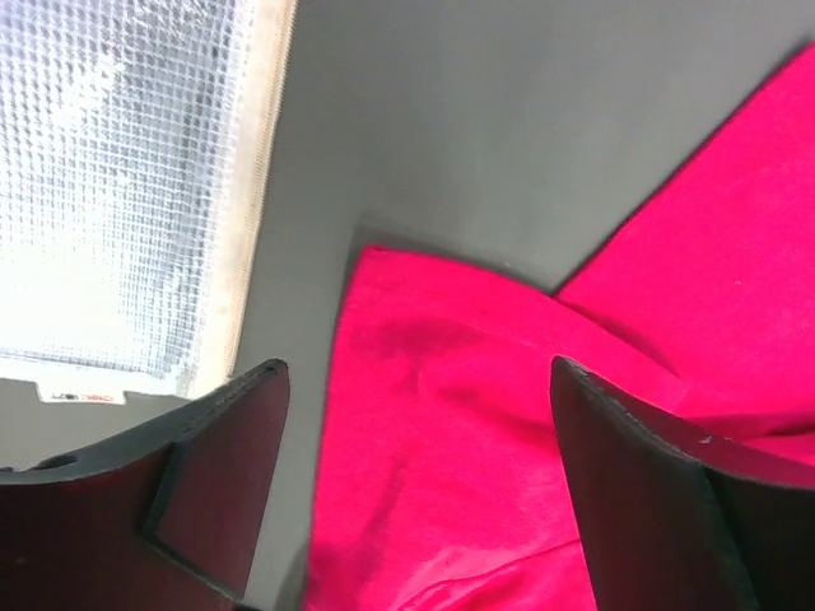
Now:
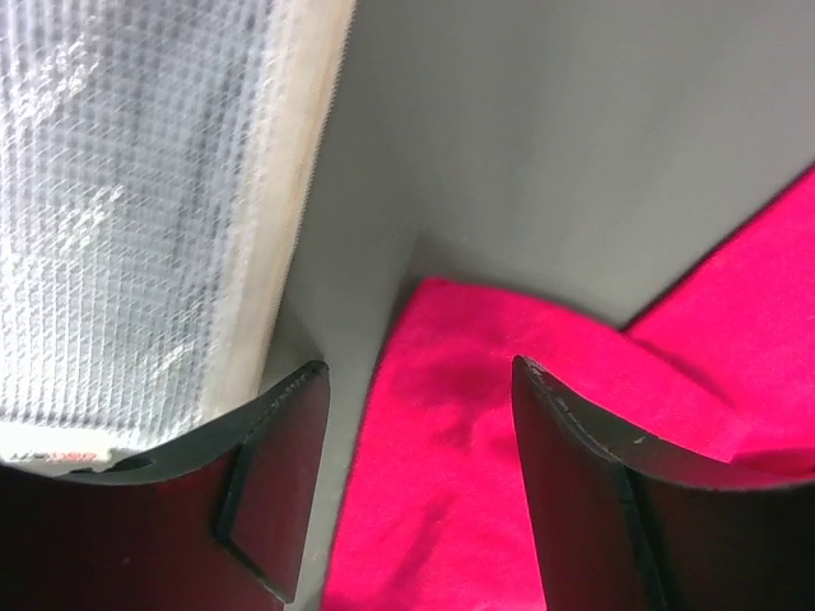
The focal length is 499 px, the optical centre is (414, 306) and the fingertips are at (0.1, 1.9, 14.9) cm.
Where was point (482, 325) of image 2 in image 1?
[423, 288]
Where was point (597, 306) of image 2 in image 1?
[525, 271]
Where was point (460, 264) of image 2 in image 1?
[397, 234]
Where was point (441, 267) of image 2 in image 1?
[381, 236]
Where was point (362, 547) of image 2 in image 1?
[340, 497]
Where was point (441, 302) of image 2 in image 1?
[384, 267]
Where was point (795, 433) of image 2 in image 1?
[740, 396]
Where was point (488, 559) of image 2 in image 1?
[448, 505]
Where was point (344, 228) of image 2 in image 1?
[298, 206]
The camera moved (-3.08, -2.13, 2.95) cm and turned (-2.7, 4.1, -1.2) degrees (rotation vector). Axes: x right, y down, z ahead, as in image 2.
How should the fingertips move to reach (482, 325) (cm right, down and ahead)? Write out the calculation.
Same point in image 1: (423, 288)
Lens distortion: small
Without the rotation = (423, 288) rotated by (2.7, -4.1, 1.2) degrees = (388, 264)
Disparity in x = 388 - 482 = -94 px
Pixels from centre = 388 - 414 = -26 px
Depth = (focal length * move right - pixels from centre * move ahead) / disparity = (499 * (-3.08) - (-26) * 2.95) / (-94) = (-1536.92 - (-76.7)) / (-94) = -1460.22 / (-94) = 15.5 cm
Right of the camera = (x - centre x) * depth / focal length = (482 - 414) * 15.5 / 499 = 2.1 cm
Down from the camera = (y - centre y) * depth / focal length = (325 - 306) * 15.5 / 499 = 0.6 cm
Offset = (right, down, depth) - fingertips = (2.1, 0.6, 15.5) - (0.1, 1.9, 14.9) = (2.0, -1.3, 0.6) cm
Between the fingers? maybe
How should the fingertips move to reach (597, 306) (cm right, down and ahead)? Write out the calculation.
Same point in image 1: (525, 271)
Lens distortion: small
Without the rotation = (525, 271) rotated by (2.7, -4.1, 1.2) degrees = (489, 250)
Disparity in x = 489 - 597 = -108 px
Pixels from centre = 489 - 414 = 75 px
Depth = (focal length * move right - pixels from centre * move ahead) / disparity = (499 * (-3.08) - 75 * 2.95) / (-108) = (-1536.92 - 221.25) / (-108) = -1758.17 / (-108) = 16.3 cm
Right of the camera = (x - centre x) * depth / focal length = (597 - 414) * 16.3 / 499 = 6.0 cm
Down from the camera = (y - centre y) * depth / focal length = (306 - 306) * 16.3 / 499 = 0.0 cm
Offset = (right, down, depth) - fingertips = (6.0, 0.0, 16.3) - (0.1, 1.9, 14.9) = (5.9, -1.9, 1.4) cm
Between the fingers? no
